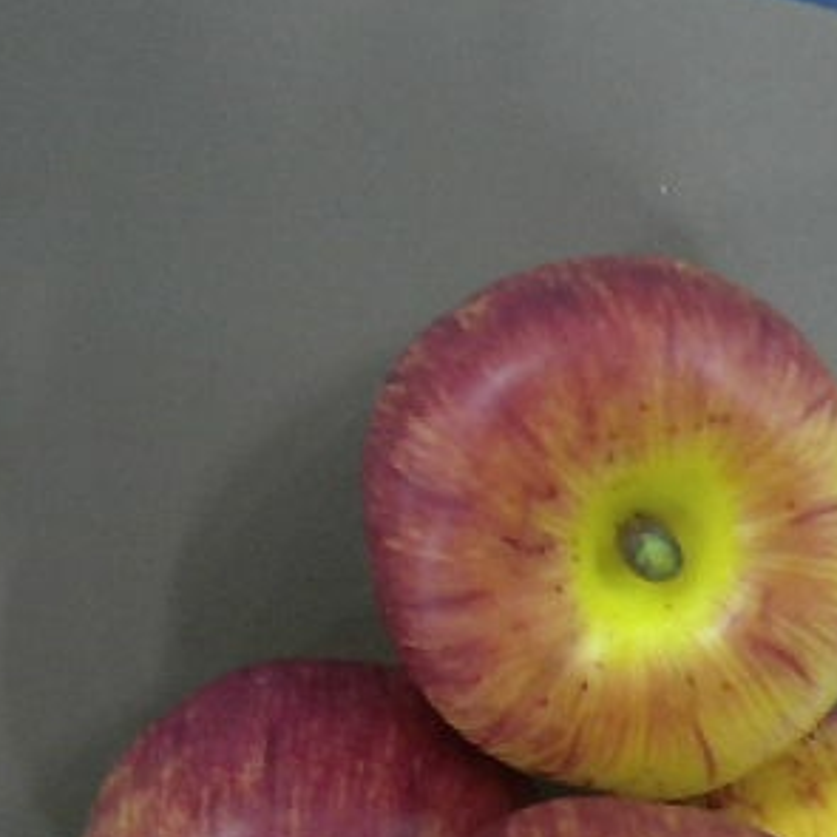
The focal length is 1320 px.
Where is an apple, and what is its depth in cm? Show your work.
Pixel: (628, 537)
Edge pixels: (502, 283), (746, 770)
Span in the image = √((746 − 502)² + (770 − 283)²) = 545 px
Physical span ≈ 6.4 cm
Depth = focal length × physical span ÷ span in the image = 1320 × 6.4 ÷ 545 = 15.5 cm
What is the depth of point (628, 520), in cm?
15.3
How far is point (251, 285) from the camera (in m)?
0.214
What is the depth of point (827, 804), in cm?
15.8
